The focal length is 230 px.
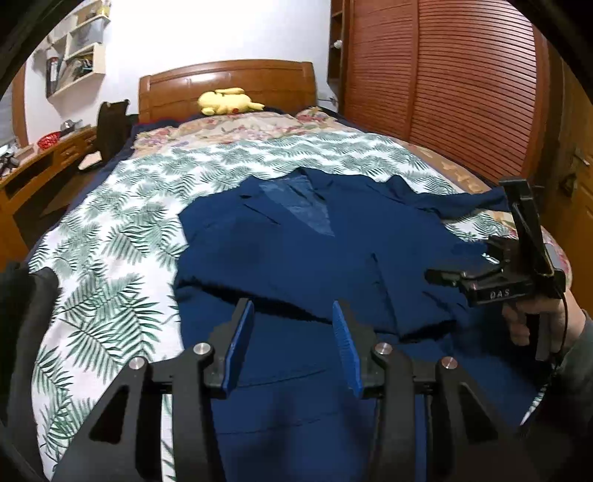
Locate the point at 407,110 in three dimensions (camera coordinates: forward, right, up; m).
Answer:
(0.937, 0.592, 0.721)

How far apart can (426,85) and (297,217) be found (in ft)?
3.37

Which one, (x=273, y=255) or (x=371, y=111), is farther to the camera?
(x=371, y=111)

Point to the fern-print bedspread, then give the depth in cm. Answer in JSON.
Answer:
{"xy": [111, 260], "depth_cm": 29.1}

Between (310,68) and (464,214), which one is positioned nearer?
(464,214)

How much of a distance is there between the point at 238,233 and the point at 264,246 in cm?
4.7

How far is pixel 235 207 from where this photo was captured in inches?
16.81

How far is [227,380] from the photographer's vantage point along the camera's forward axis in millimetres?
62

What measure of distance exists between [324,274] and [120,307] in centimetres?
28.3

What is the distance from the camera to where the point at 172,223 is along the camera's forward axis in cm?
38.7

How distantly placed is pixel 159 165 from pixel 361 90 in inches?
52.89

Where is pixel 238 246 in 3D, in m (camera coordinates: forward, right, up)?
(0.301, -0.076, 0.001)

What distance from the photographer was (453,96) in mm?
654

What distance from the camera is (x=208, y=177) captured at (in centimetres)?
56.2

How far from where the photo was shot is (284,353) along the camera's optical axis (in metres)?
0.20

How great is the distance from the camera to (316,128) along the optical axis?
3.674 ft

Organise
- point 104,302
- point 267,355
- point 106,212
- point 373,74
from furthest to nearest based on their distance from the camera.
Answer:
point 373,74, point 106,212, point 104,302, point 267,355

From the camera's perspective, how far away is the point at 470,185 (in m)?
0.55
